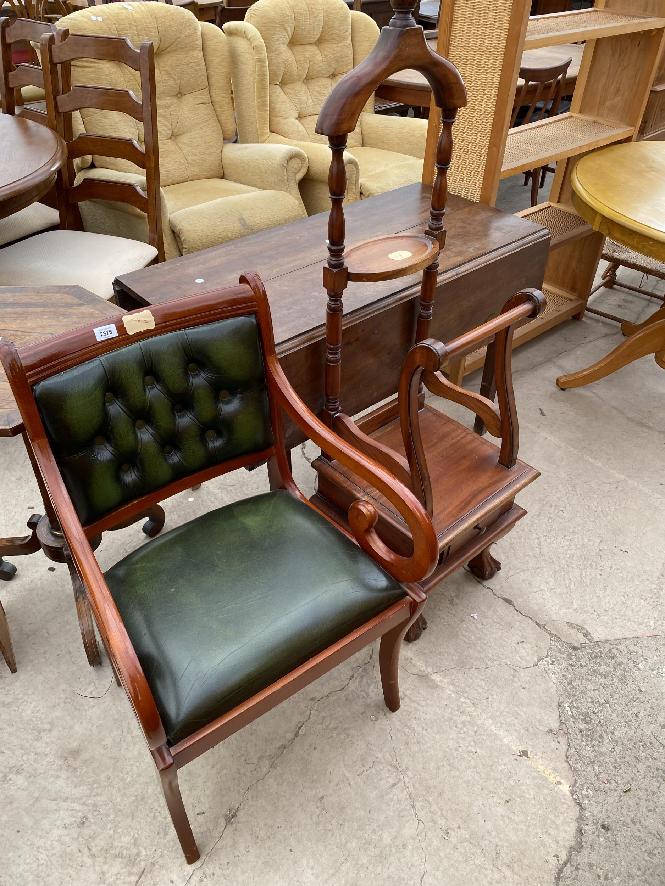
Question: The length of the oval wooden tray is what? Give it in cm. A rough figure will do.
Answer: About 20 cm

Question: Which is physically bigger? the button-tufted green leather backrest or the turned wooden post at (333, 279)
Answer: The turned wooden post

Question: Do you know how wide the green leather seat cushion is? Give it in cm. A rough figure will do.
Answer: About 45 cm

